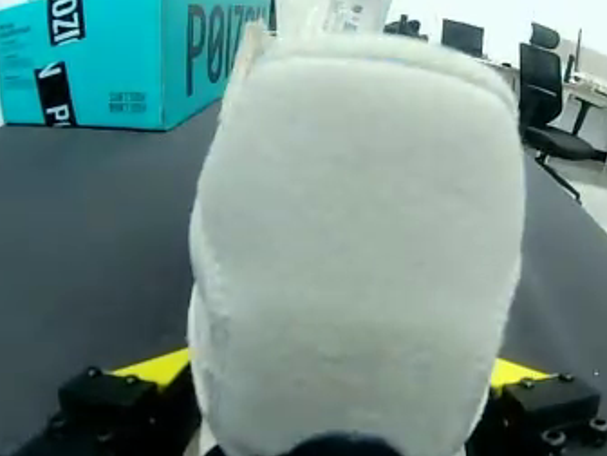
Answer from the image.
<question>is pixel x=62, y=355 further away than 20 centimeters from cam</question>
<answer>no</answer>
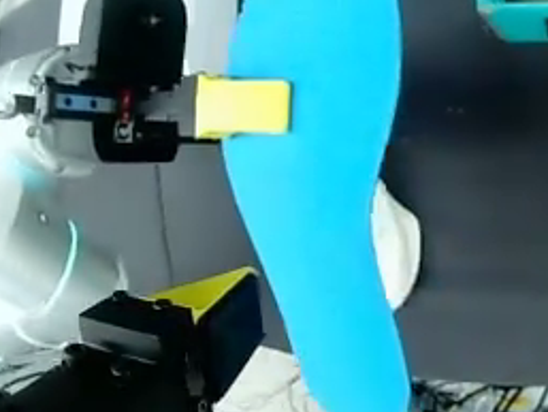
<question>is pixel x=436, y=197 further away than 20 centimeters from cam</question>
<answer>yes</answer>
